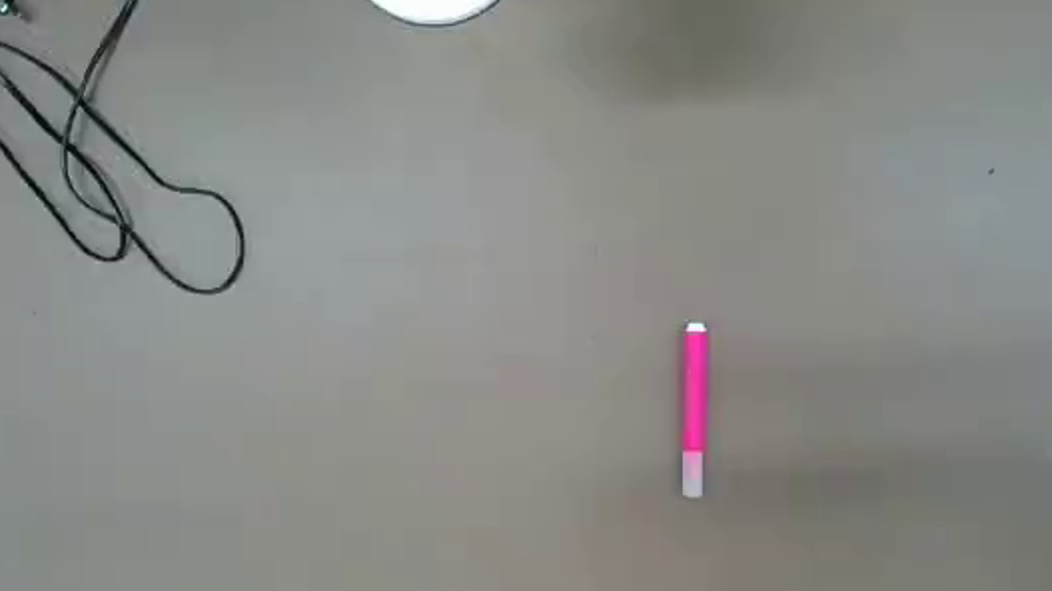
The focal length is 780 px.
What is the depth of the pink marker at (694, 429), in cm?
59.4
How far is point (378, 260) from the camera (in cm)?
58.1
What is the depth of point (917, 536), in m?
0.613
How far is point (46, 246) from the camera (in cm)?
58.0
